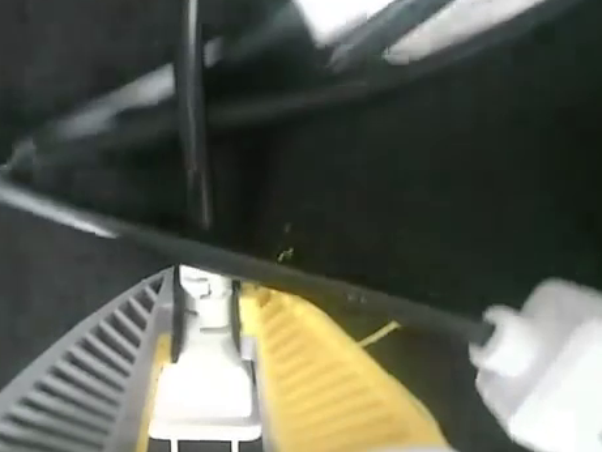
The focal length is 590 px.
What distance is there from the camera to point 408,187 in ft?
0.36

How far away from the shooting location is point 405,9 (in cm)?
8.7

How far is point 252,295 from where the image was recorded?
0.12 m

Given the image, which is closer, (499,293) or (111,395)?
(111,395)

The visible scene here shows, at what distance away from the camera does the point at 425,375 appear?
125mm

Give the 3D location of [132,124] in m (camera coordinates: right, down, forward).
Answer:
(-0.029, -0.018, 0.101)

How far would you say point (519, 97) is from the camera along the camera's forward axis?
0.343 ft

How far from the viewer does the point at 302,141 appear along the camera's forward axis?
0.342 ft

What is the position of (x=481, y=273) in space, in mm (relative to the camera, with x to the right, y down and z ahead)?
(34, 9, 117)

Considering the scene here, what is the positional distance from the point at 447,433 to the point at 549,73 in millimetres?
75

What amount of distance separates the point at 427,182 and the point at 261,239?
3.2cm

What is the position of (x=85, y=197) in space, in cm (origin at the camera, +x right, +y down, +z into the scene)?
(-3.9, -0.5, 10.5)

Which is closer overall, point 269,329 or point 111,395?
point 111,395

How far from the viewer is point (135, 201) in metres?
0.11

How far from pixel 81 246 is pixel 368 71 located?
2.39 inches

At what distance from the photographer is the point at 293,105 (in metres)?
0.10

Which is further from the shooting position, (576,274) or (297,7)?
(576,274)

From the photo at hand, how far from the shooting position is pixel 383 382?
9.7cm

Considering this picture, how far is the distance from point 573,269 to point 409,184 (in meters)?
0.04

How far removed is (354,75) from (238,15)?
0.86 inches
